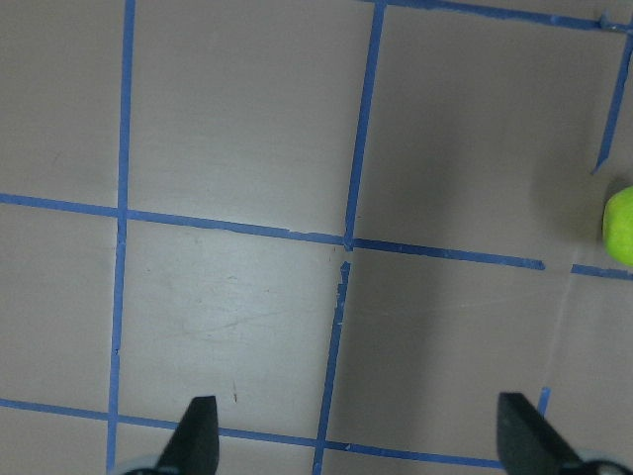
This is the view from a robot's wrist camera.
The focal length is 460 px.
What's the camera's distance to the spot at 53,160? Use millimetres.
The spot at 53,160 sits about 476mm away.
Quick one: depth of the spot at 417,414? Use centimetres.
Its depth is about 51.9cm.
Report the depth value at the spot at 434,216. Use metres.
0.477m or so.
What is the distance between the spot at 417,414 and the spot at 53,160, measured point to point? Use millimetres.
roughly 480mm
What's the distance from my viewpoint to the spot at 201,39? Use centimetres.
The depth is 45.0cm.
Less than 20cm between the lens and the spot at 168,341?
no
